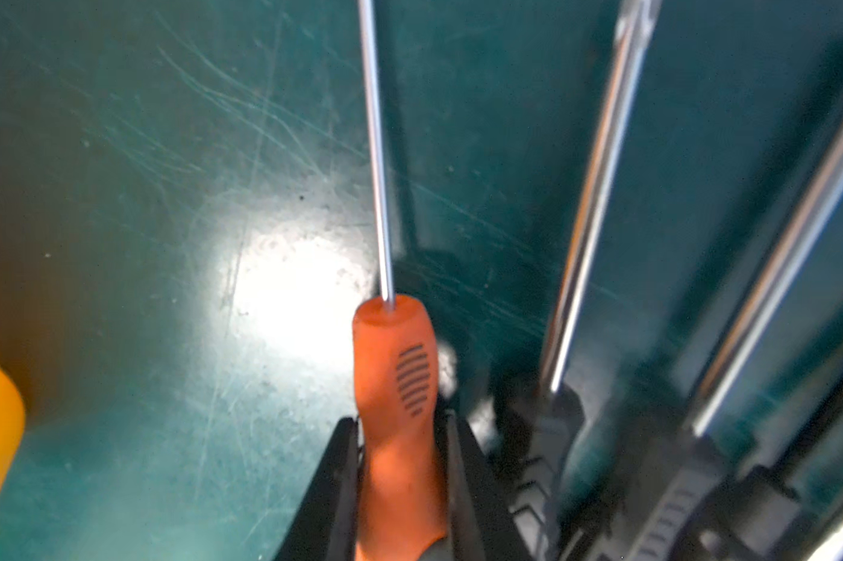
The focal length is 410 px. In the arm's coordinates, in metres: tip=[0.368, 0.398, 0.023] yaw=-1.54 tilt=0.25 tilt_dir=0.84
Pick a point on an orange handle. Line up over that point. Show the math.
Orange handle: pixel (401, 487)
Going straight down, the gripper lands at: (386, 459)
Error right in the picture: about 0.005 m
Error up in the picture: about 0.006 m (measured parallel to the ground, though from here the point appears below the landing spot)
Picture right, in the arm's axes = (cos(yaw), sin(yaw)) = (cos(-1.54), sin(-1.54)) = (0.031, -1.000)
Picture up, in the arm's axes = (-sin(yaw), cos(yaw)) = (1.000, 0.031)
Move = error right * picture right + error up * picture up = 0.005 * (0.031, -1.000) + 0.006 * (1.000, 0.031) = (0.006, -0.005) m
Target = tip + move = (0.368, 0.398) + (0.006, -0.005) = (0.374, 0.393) m
Length of the move = sqrt(0.006^2 + (-0.005)^2) = 0.008 m
Lined up to begin with (within 0.02 m)? 0.008 < 0.02, so yes
